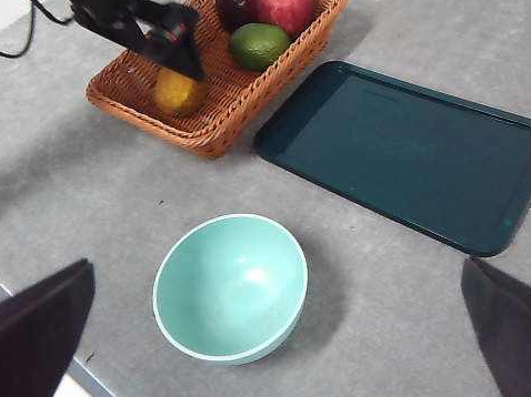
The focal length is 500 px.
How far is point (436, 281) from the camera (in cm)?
41.0
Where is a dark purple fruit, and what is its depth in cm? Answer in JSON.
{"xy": [236, 2], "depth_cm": 61.1}
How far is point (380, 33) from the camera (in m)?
0.627
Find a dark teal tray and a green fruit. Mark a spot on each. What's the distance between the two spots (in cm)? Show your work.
Dark teal tray: pixel (452, 166), depth: about 47.4 cm
Green fruit: pixel (258, 44), depth: about 56.3 cm
Difference in the image plane: about 23.1 cm
Depth difference = 56.3 - 47.4 = 8.9 cm
Distance = sqrt(difference in the image plane^2 + depth difference^2) = sqrt(23.1^2 + 8.9^2) = 24.8 cm
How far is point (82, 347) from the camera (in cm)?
42.7
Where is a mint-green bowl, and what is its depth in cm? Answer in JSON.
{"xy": [230, 285], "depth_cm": 43.5}
